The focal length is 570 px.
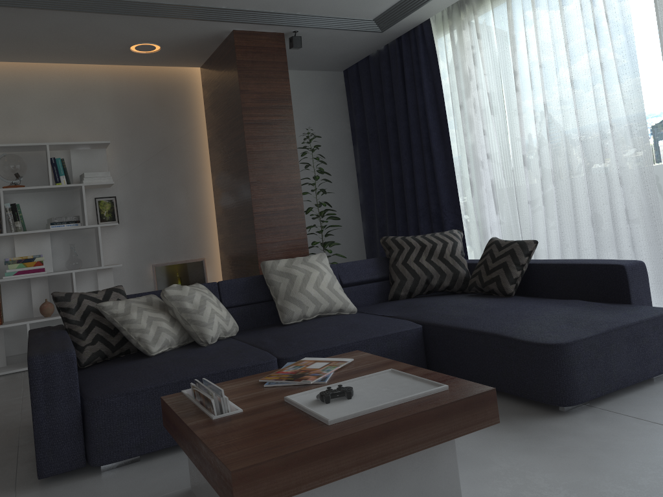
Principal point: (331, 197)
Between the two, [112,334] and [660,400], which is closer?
[660,400]

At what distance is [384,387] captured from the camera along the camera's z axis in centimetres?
178

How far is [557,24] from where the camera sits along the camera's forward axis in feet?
13.0

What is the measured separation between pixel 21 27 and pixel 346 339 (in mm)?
3304

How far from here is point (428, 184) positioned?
518 centimetres

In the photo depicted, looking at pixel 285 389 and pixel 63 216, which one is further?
pixel 63 216

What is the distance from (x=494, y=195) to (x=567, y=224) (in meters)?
0.67

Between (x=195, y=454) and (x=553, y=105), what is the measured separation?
11.1ft

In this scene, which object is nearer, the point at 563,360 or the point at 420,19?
the point at 563,360

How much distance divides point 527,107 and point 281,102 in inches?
77.3

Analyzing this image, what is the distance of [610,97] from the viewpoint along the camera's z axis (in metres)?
3.59

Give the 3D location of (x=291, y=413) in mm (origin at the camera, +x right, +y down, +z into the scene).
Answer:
(-117, 622, 1650)

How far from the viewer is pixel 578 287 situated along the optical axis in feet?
10.4

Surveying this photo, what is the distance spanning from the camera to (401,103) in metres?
5.43

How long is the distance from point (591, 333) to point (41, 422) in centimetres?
223

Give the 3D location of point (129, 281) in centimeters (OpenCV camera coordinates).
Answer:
(-185, 76, 522)

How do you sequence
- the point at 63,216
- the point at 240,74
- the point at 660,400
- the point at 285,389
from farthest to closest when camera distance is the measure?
the point at 63,216 > the point at 240,74 > the point at 660,400 > the point at 285,389

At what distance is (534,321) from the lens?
2.66 meters

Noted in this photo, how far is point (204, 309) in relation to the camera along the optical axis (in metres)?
3.05

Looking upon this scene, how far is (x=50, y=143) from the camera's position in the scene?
187 inches

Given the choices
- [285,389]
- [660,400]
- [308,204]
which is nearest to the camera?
[285,389]

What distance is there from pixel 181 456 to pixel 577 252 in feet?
9.40

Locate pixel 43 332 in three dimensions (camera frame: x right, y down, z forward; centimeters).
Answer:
(-141, 66, 281)
